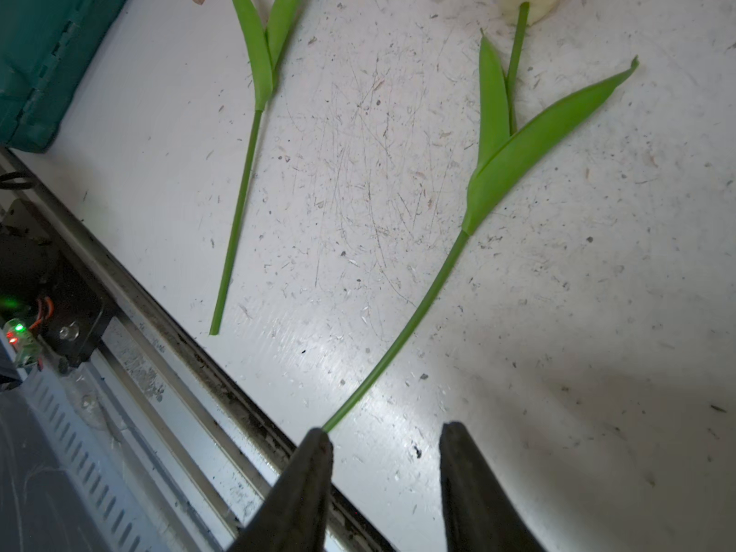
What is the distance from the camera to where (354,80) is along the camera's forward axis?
0.736ft

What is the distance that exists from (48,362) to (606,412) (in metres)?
0.425

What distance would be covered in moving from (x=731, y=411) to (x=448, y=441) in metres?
0.140

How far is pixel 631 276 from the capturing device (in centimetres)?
14.8

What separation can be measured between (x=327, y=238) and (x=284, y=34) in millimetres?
164

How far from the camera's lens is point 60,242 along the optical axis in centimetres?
31.0

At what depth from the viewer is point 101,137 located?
33.1 cm

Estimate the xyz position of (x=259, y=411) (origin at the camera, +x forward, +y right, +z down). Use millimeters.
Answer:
(224, -76, 89)

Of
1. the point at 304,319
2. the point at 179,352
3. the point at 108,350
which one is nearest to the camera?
the point at 304,319

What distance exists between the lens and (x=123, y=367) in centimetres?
26.4

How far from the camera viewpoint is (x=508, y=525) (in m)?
0.063

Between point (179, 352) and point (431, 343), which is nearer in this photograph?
point (431, 343)

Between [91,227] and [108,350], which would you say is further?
[91,227]

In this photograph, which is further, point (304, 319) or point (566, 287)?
point (304, 319)

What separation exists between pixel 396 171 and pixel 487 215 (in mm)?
65

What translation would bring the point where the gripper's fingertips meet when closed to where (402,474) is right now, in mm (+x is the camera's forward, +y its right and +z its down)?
(78, 15, 54)

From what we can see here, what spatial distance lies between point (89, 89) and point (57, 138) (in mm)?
63

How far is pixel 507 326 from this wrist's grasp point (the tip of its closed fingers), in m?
0.102

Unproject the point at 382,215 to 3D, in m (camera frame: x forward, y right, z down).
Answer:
(0.200, 0.010, -0.037)

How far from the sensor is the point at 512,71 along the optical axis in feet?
0.582

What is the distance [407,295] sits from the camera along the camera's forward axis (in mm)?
187

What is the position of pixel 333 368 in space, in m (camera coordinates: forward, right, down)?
(0.198, -0.021, 0.054)

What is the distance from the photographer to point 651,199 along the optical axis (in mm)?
149

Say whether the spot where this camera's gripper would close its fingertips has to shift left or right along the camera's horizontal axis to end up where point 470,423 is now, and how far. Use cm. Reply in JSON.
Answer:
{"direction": "right", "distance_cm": 5.1}

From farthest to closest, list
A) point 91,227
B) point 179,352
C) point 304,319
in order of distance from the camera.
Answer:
point 91,227 > point 179,352 > point 304,319

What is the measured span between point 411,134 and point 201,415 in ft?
0.777

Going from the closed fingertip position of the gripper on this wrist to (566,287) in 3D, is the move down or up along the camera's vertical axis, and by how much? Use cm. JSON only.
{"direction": "up", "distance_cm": 4.4}
